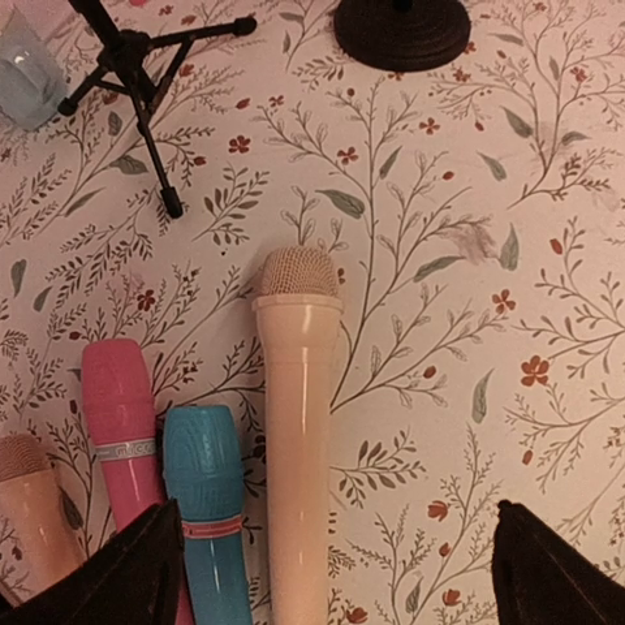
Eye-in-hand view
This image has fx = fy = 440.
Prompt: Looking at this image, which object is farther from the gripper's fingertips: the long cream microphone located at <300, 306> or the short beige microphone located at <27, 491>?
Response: The short beige microphone

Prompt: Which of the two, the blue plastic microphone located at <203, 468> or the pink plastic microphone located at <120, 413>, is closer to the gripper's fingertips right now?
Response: The blue plastic microphone

